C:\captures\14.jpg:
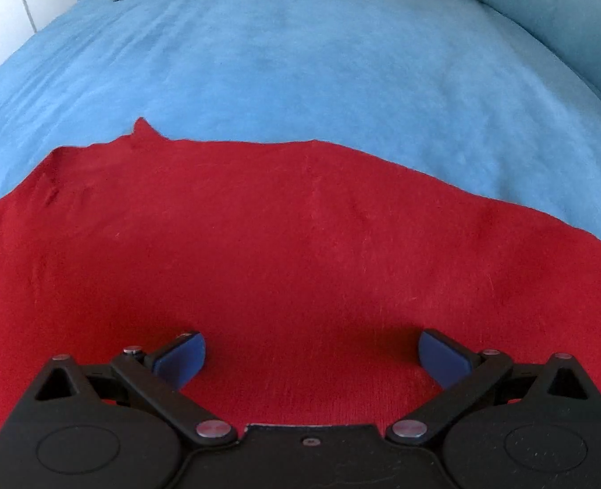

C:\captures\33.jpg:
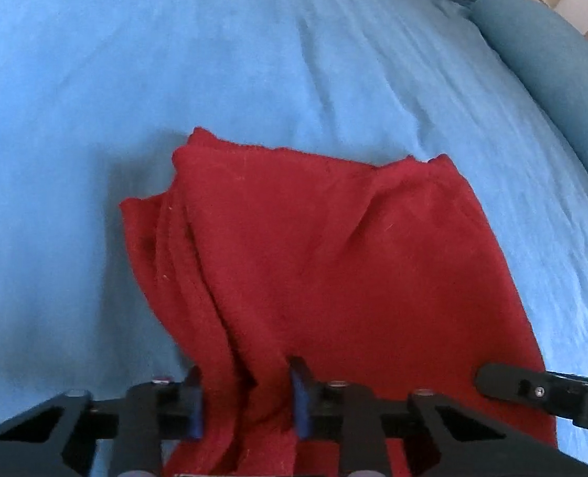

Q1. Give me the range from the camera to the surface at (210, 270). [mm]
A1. Around 151 mm

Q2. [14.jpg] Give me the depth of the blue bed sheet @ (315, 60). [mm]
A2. Around 258 mm

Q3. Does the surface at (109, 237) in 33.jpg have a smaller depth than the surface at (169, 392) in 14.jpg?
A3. No

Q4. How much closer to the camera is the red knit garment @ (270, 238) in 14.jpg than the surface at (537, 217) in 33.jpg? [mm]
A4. 226 mm

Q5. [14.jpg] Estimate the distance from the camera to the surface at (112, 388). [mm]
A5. Around 81 mm

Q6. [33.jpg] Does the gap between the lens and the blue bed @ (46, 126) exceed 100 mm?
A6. Yes

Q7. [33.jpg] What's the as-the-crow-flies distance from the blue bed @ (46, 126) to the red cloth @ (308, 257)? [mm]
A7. Around 163 mm

